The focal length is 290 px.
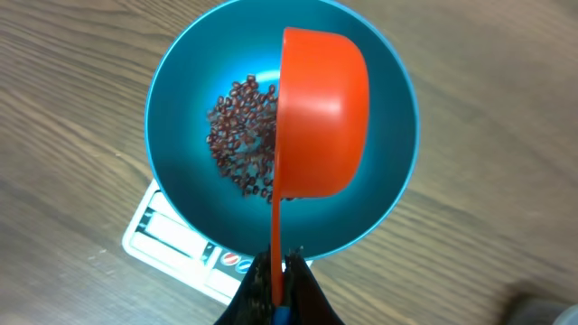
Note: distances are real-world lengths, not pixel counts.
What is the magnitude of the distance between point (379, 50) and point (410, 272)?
0.687ft

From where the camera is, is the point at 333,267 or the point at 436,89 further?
the point at 436,89

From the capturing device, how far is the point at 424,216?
0.933ft

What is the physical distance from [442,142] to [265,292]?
28.0cm

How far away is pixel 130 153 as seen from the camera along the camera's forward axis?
270mm

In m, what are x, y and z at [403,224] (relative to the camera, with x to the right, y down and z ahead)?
(0.113, 0.061, 0.282)

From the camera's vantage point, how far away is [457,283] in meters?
0.282

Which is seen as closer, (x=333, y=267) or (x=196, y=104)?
(x=196, y=104)

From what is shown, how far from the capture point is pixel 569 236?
0.292 metres

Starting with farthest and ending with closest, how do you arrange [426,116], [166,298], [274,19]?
[426,116] → [166,298] → [274,19]

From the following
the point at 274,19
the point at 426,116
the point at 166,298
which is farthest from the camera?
the point at 426,116

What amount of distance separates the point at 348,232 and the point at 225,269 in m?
0.122

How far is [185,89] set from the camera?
0.204m

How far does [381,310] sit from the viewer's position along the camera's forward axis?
27.5 centimetres

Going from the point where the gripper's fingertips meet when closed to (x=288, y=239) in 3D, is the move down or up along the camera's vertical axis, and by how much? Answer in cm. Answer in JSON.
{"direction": "down", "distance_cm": 2.0}

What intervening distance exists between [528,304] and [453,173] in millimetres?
137

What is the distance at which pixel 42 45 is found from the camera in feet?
0.892

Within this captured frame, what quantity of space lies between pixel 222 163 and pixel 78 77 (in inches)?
6.77

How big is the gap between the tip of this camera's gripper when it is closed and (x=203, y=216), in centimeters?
10.6

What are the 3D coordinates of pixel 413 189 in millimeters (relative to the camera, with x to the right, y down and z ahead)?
(124, 27, 286)

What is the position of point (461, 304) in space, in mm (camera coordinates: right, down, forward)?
(170, 139, 280)

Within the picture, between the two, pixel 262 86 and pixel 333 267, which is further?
pixel 333 267

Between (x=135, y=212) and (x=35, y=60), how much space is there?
0.170 m

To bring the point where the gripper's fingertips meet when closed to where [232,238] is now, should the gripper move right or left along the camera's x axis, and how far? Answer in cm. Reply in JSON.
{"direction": "left", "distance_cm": 3.3}

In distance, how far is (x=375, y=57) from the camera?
19.2cm

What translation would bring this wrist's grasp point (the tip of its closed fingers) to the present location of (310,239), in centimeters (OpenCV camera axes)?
(1.6, 1.8, 10.2)

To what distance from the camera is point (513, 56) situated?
0.995ft
